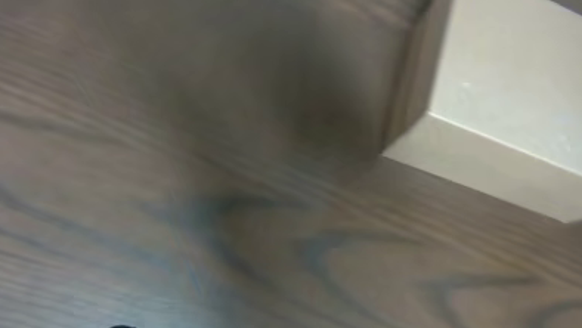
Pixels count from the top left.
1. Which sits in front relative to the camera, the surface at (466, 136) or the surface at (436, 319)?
The surface at (466, 136).
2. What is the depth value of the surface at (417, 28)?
About 42.0 centimetres.
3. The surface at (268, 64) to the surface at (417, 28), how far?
About 13.6 centimetres.
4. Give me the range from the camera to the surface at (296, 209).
About 37.8 centimetres.
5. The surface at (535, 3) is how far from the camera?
About 34.6 centimetres.
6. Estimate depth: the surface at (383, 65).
About 42.5 centimetres.
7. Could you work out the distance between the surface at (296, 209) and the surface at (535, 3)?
About 24.2 centimetres.
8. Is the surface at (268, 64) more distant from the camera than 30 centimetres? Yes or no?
Yes.
